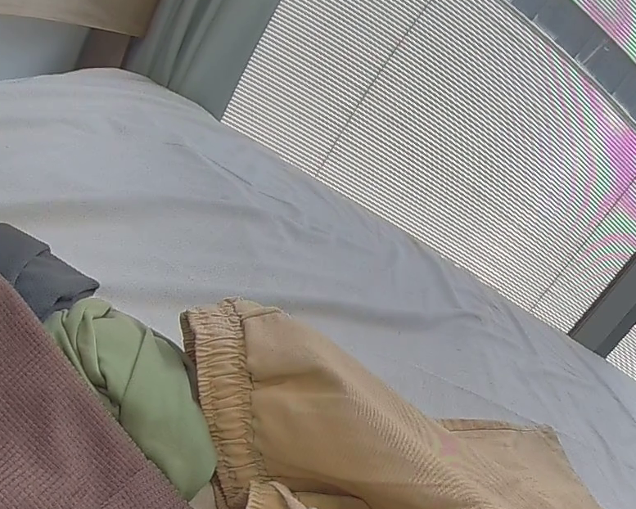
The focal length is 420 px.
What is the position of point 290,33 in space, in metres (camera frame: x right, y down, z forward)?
(-0.095, -0.566, 1.102)

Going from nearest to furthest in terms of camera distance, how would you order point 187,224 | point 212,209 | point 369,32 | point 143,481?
point 143,481 → point 187,224 → point 212,209 → point 369,32

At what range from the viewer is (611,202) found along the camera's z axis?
3.804ft

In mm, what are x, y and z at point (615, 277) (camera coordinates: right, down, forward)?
(1009, 36, 1232)

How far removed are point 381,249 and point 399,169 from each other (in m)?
0.446

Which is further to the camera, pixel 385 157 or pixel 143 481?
pixel 385 157

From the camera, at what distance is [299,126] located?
1.169 metres

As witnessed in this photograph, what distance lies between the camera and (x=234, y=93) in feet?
3.784

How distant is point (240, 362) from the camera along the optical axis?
0.773 ft

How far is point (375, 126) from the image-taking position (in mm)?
1159

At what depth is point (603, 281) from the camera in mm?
1242

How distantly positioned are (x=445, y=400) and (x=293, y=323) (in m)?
0.247

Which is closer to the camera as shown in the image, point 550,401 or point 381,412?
point 381,412

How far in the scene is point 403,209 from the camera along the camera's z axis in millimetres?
1222

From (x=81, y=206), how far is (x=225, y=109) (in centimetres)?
73.7

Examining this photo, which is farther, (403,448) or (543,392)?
(543,392)

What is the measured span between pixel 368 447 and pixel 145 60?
1.090m

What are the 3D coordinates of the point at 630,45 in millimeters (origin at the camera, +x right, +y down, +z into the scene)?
(848, -687, 1014)

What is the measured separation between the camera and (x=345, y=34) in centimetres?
109.5

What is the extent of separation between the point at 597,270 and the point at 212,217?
49.70 inches

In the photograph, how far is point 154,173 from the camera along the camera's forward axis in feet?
1.887

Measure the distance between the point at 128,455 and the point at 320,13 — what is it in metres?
1.147

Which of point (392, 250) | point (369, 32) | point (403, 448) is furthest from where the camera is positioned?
point (369, 32)
